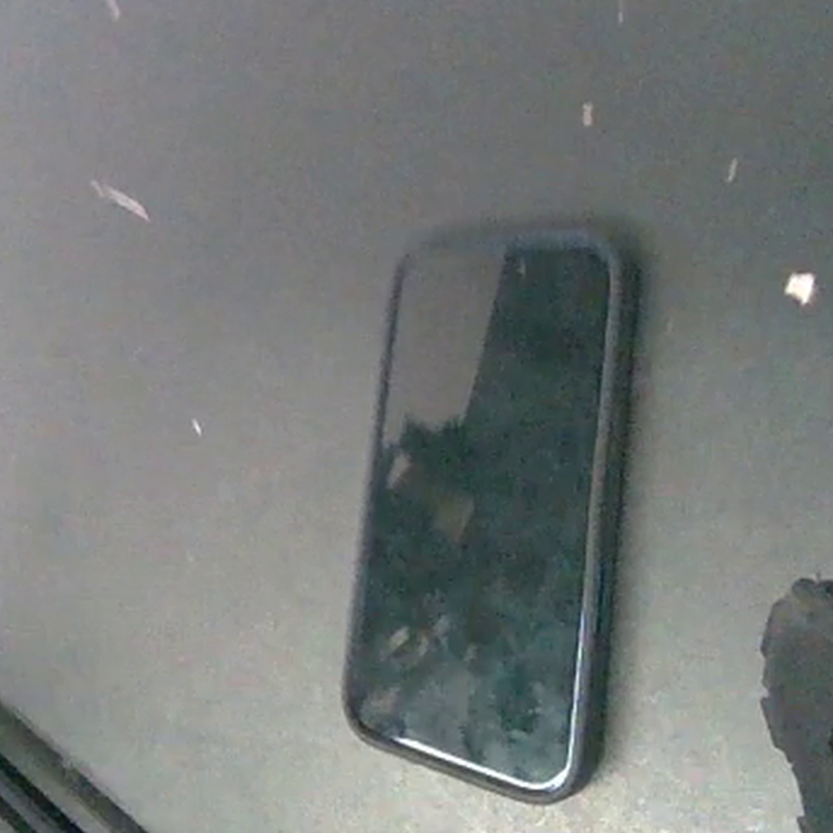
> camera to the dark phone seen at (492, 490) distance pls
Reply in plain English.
The camera is 27.5 centimeters from the dark phone seen at (492, 490).
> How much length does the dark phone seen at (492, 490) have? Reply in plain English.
About 15.6 centimeters, I think.
